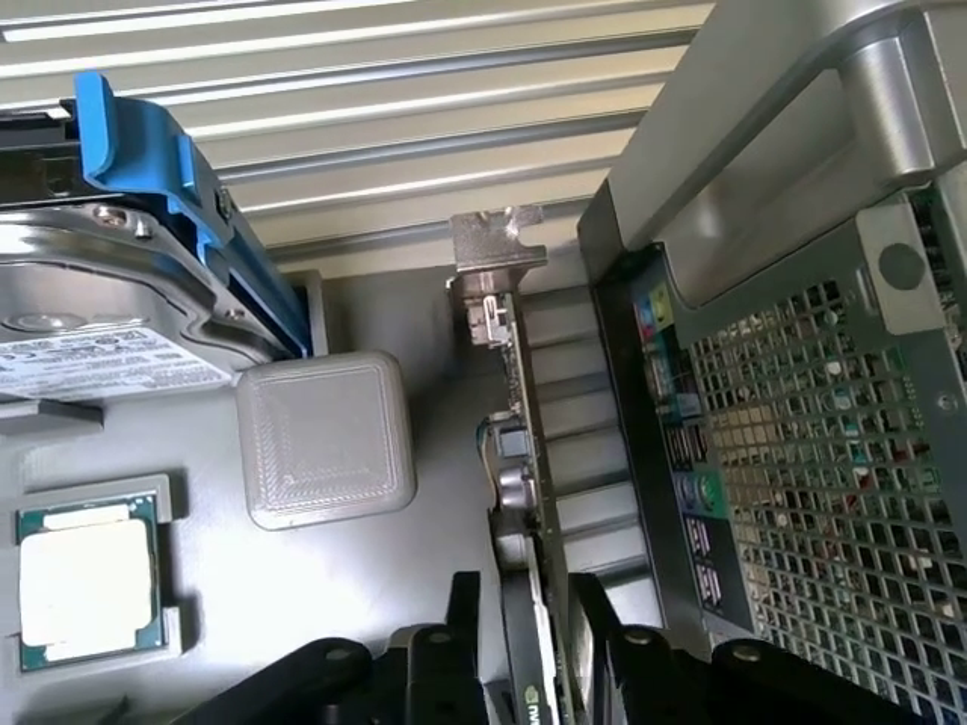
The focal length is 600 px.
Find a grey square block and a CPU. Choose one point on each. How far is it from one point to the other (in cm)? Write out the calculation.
Grey square block: pixel (325, 437), depth ≈ 10.2 cm
CPU: pixel (83, 582), depth ≈ 20.7 cm
Difference across the image ≈ 13.0 cm
Depth difference = 20.7 - 10.2 = 10.5 cm
Distance = sqrt(difference across the image^2 + depth difference^2) = sqrt(13.0^2 + 10.5^2) = 16.7 cm
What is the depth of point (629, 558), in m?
0.24
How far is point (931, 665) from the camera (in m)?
0.12
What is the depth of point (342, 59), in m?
0.27
